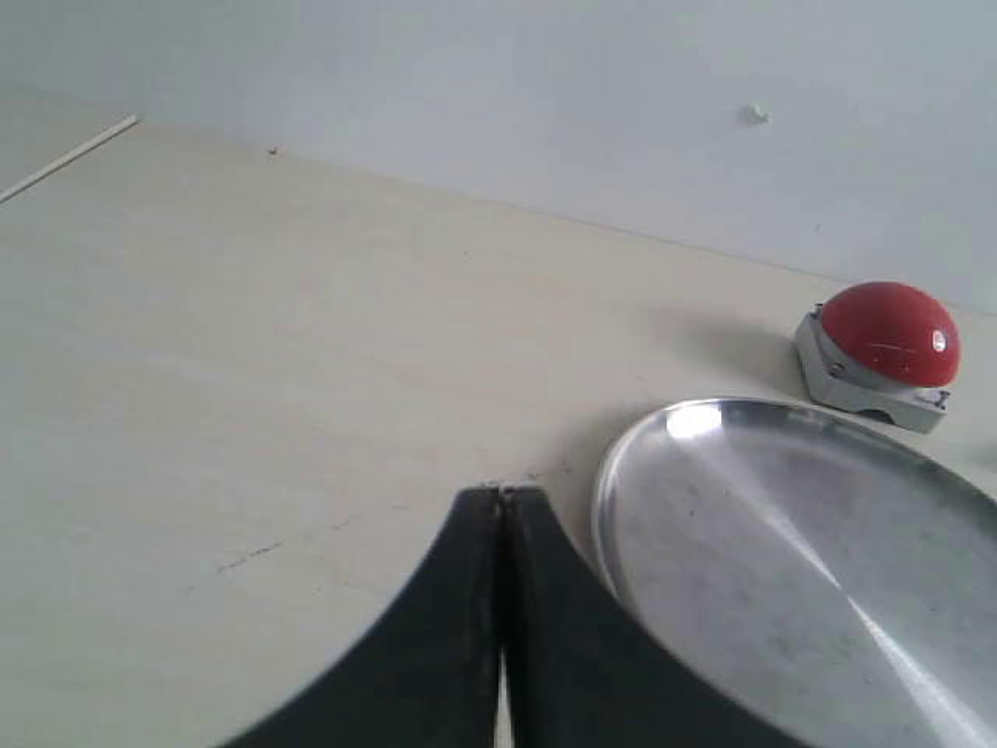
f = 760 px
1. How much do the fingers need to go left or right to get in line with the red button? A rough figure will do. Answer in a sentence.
The lateral offset of the red button from the gripper fingertips is 0.25 m to the right.
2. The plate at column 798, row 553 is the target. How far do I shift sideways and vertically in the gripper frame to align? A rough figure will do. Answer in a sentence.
To center the plate at column 798, row 553 on the tool axis, the gripper moves 0.15 m to the right and 0.17 m down.
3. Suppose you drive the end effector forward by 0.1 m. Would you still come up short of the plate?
Yes
